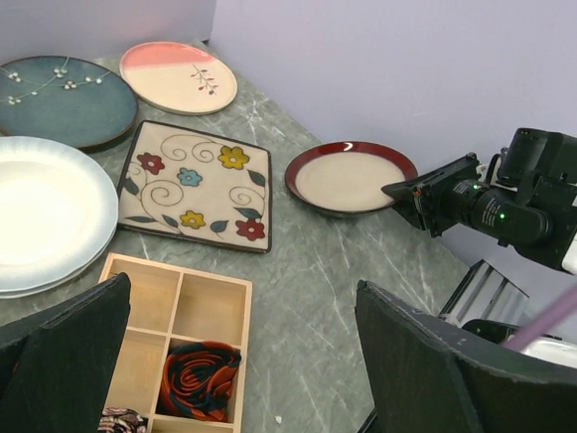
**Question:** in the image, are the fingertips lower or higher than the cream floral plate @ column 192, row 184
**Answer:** lower

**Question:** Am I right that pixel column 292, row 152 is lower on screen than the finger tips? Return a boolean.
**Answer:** false

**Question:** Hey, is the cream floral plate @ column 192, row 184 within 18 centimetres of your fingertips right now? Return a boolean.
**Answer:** false

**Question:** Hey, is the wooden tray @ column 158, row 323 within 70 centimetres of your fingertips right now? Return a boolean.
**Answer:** true

